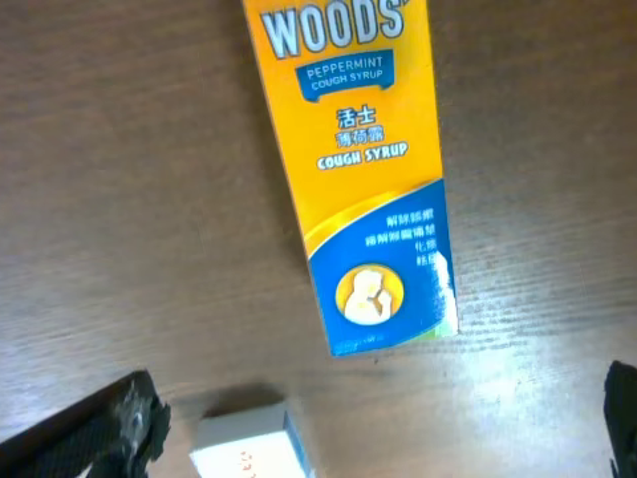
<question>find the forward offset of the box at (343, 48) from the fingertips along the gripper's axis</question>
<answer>7.8 centimeters.</answer>
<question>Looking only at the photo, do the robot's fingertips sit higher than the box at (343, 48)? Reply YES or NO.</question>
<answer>NO.</answer>
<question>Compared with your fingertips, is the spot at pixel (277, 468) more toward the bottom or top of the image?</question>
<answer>Bottom.</answer>
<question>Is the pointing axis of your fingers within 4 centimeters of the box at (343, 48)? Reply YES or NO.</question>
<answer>NO.</answer>
